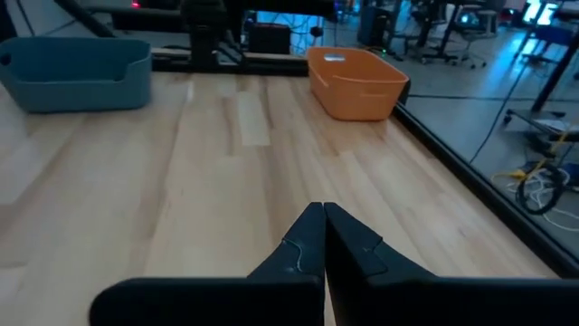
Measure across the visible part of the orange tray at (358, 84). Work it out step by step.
Actual size ≈ 17.5 cm
Edges: (311, 83), (405, 83)
Size in the image = 405 − 311 = 94 px
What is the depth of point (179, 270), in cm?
25.0
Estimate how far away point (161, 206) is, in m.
0.308
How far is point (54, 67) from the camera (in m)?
0.498
